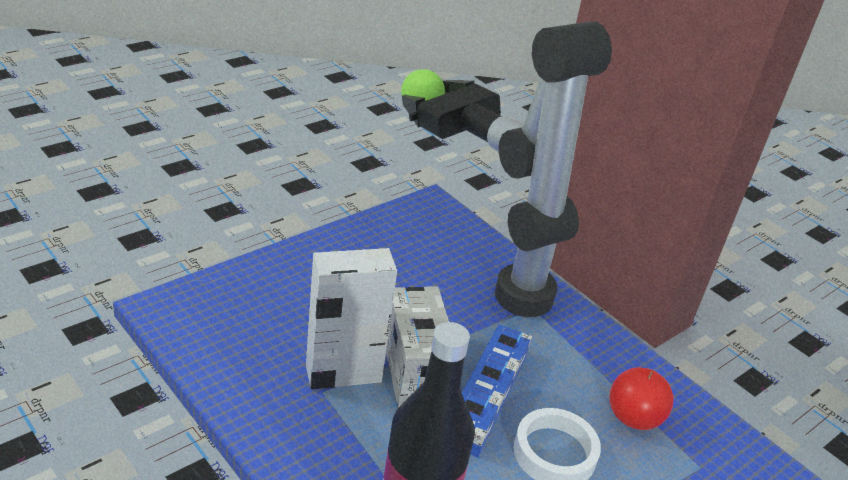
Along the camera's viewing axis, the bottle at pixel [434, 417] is 0.79 metres out.
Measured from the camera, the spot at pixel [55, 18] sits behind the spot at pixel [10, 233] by 0.96 metres.
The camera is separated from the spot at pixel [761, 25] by 1.97 metres.
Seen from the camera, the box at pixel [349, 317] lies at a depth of 1.04 metres.
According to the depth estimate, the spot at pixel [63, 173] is 2.82 metres from the camera.
